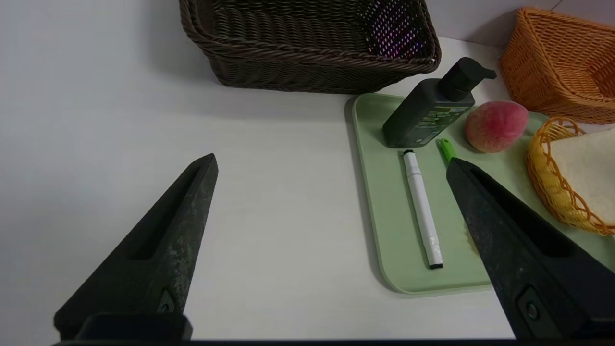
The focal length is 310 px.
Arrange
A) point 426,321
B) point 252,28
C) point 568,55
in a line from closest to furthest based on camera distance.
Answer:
1. point 426,321
2. point 252,28
3. point 568,55

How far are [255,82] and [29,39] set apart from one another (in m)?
0.262

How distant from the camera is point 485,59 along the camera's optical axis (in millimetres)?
578

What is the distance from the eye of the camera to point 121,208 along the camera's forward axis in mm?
302

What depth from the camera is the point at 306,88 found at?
0.410 metres

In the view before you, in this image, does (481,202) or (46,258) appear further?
(46,258)

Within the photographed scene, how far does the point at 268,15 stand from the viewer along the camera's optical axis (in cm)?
45.4

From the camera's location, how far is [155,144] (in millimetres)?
338

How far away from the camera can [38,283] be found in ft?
0.859

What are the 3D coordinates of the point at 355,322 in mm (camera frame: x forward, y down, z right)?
(314, 150, 50)

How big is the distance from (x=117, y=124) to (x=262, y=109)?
163 millimetres

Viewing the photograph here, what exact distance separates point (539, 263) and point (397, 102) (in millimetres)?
412

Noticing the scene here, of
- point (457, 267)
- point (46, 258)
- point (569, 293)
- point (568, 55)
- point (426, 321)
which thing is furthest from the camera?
point (568, 55)

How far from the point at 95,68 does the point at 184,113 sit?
4.57 inches

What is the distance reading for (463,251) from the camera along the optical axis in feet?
1.250

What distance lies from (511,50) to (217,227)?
0.578 meters

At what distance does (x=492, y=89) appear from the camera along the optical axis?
0.546 metres

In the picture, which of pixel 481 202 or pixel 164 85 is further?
pixel 164 85

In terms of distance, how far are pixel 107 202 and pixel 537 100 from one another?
624 mm

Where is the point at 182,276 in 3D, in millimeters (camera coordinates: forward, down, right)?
(84, 28, -34)

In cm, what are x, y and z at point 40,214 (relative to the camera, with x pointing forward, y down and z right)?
(28.4, 3.6, -24.7)

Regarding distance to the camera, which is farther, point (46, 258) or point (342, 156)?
point (342, 156)

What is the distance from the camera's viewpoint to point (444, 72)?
1.737 feet
